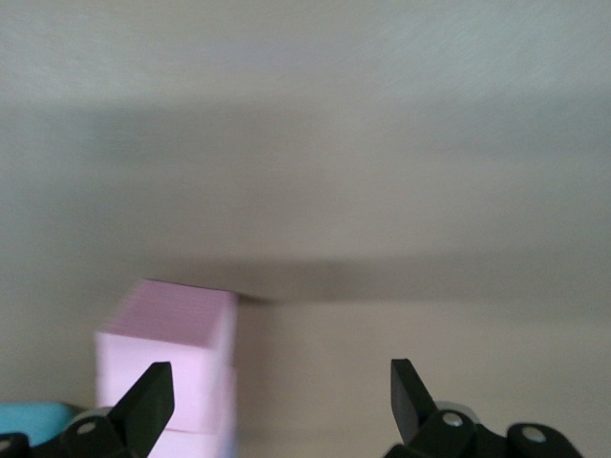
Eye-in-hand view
### If we only count the gripper's forward direction, how far is the pink block at pixel column 181, row 324 from the fingertips? No need to be exact. Spell it out.
five centimetres

### which way to nudge the arm for the pink block at pixel column 181, row 324, left or right
left

